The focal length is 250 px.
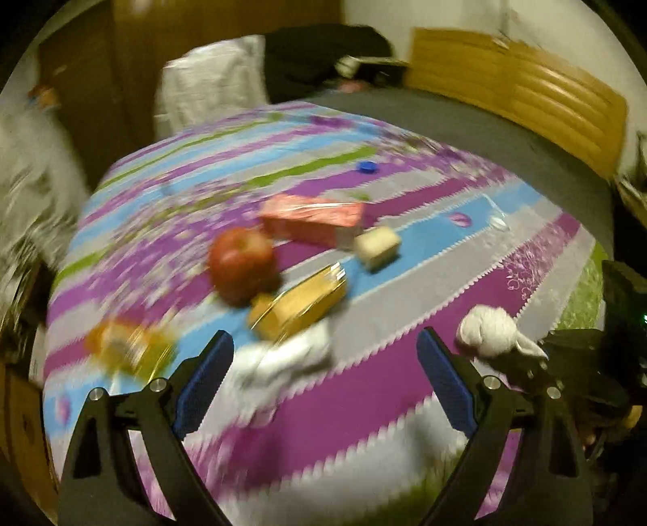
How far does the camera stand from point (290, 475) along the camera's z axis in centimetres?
12.6

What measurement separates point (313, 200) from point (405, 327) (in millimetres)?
196

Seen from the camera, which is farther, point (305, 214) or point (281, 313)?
point (305, 214)

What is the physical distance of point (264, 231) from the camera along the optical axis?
0.32 m

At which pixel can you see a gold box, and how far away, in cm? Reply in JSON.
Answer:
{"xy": [299, 308], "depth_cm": 19.4}

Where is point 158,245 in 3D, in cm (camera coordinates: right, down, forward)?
(-25.1, -3.3, 30.8)

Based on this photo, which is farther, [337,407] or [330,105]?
[330,105]

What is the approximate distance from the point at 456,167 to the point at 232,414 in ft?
1.83

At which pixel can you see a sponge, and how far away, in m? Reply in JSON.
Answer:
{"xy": [378, 247], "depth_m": 0.254}

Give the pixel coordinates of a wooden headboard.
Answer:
[526,93]

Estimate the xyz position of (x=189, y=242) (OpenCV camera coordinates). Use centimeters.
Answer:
(-19.0, -3.4, 30.7)

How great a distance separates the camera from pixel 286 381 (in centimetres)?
17.8

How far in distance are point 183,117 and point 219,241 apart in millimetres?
1340

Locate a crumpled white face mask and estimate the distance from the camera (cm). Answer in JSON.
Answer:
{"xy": [283, 364], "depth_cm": 16.4}

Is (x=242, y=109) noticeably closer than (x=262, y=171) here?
No

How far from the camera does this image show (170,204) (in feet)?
1.27

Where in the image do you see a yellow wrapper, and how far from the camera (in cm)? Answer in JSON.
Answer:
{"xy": [125, 348], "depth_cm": 16.8}

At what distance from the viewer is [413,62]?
3.764 ft

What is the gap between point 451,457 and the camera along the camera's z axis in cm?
12.3

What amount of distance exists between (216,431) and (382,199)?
360 mm

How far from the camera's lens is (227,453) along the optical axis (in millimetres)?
134

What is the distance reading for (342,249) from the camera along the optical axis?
0.950 feet

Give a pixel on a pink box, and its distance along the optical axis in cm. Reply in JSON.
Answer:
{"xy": [316, 219], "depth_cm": 28.9}
